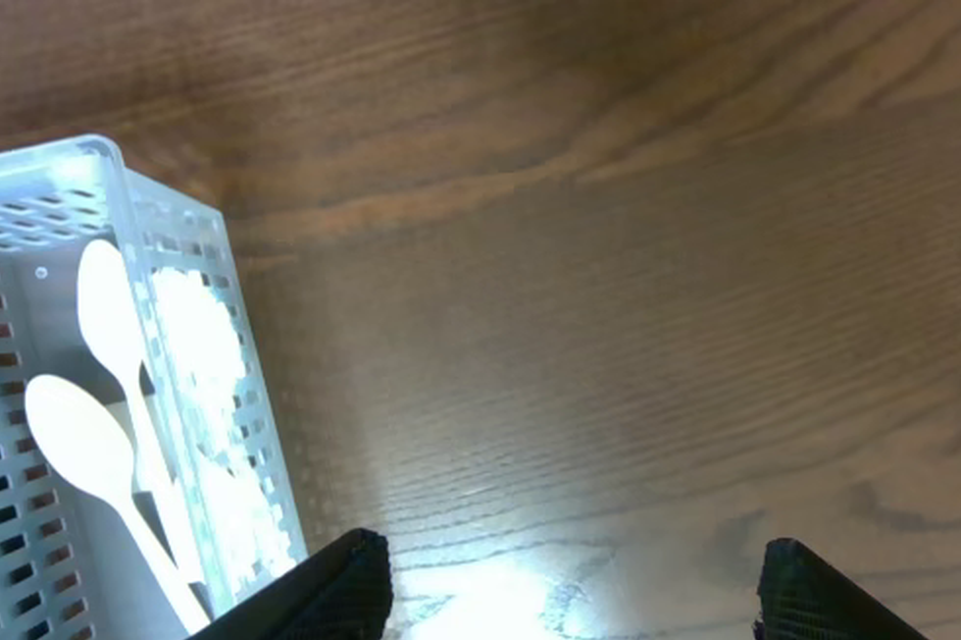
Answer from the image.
- the spoon at pixel (102, 293) side relative to gripper (left/right): left
- camera-to-spoon at pixel (102, 293) distance: 29.6 cm
